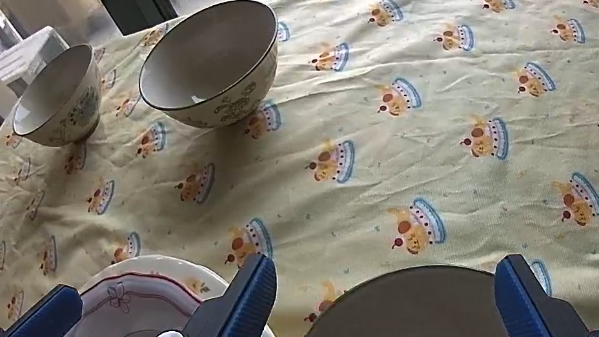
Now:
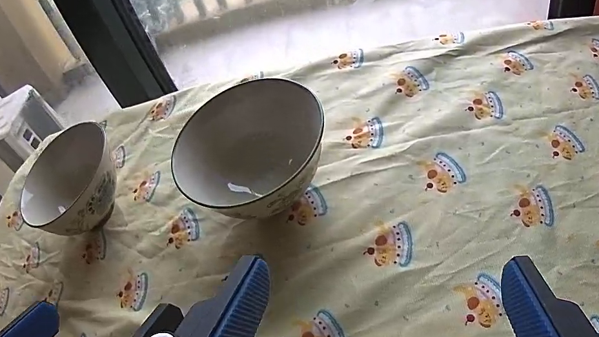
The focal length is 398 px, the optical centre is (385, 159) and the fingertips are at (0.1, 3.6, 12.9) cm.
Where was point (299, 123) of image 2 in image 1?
[258, 38]
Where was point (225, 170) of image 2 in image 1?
[190, 83]
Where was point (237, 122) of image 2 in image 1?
[208, 41]
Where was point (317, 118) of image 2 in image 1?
[272, 31]
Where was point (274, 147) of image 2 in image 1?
[233, 61]
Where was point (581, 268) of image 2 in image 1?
[530, 208]
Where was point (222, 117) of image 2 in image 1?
[195, 38]
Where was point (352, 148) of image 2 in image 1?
[316, 70]
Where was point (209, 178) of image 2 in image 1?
[171, 88]
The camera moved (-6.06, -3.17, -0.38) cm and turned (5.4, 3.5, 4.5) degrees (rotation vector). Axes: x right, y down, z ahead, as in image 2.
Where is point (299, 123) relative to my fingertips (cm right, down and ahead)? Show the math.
Match in image 1: (258, 38)
Lens distortion: too large to triangulate
Estimated depth ≈ 31.6 cm
Right of the camera = (x - centre x) · depth / focal length = (299 - 385) · 31.6 / 398 = -6.8 cm
Down from the camera = (y - centre y) · depth / focal length = (123 - 159) · 31.6 / 398 = -2.9 cm
From the fingertips = (right, down, depth) - fingertips = (-6.8, -2.9, 31.6) - (0.1, 3.6, 12.9) = (-6.9, -6.5, 18.7) cm
Between the fingers? no
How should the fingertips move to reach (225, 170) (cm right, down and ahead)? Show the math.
Match in image 1: (190, 83)
Lens distortion: too large to triangulate
Estimated depth ≈ 31.6 cm
Right of the camera ≈ -13.4 cm
Down from the camera ≈ 0.9 cm
From the fingertips = (right, down, depth) - fingertips = (-13.4, 0.9, 31.6) - (0.1, 3.6, 12.9) = (-13.5, -2.7, 18.7) cm
Between the fingers? no
